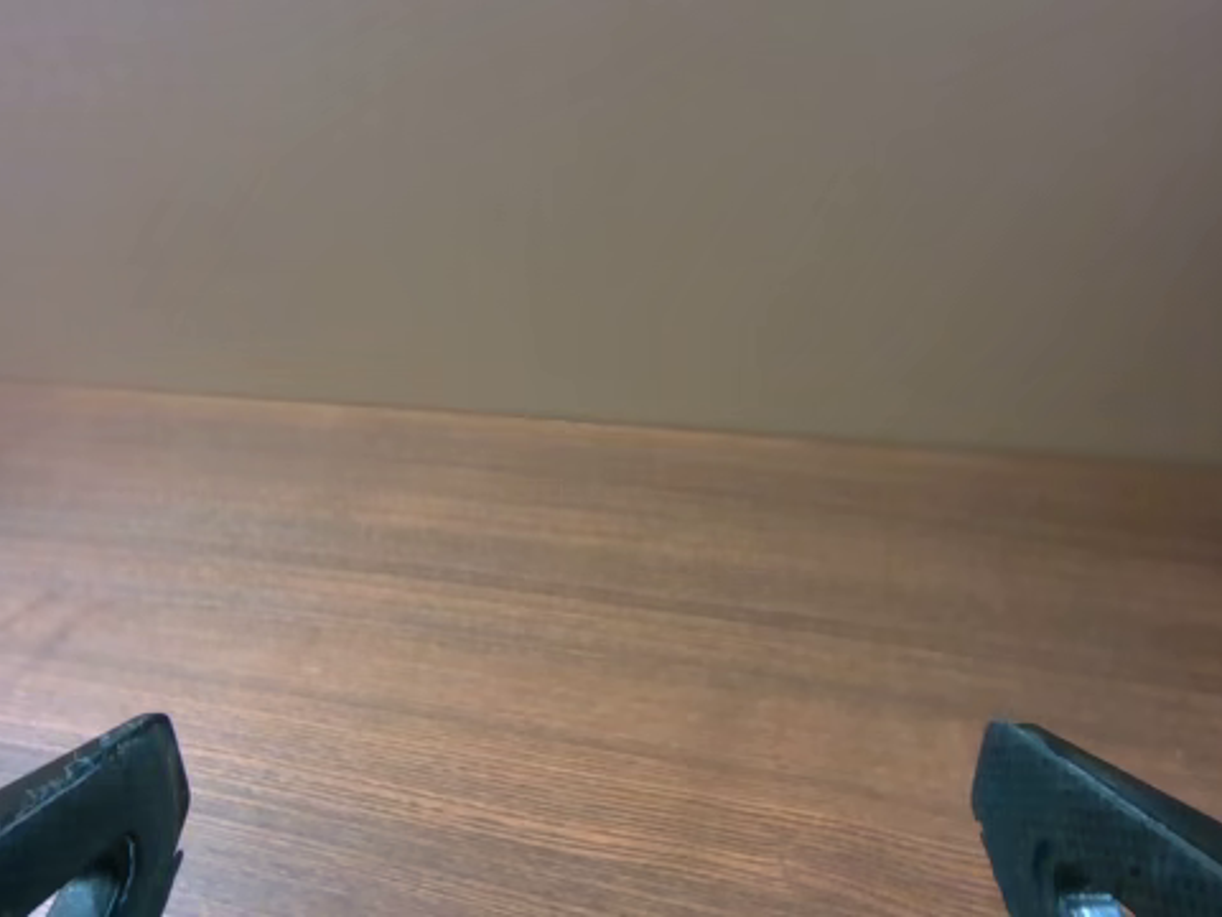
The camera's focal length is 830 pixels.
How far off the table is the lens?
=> 261 mm
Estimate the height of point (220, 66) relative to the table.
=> 259 mm
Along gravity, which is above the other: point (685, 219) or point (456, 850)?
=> Point (685, 219)
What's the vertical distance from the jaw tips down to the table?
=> 188 mm
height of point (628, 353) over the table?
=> 60 mm
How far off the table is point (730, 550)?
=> 0 mm
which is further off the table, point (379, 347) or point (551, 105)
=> Point (551, 105)
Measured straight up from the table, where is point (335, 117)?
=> 224 mm
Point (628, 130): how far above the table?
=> 215 mm
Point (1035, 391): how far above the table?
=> 49 mm
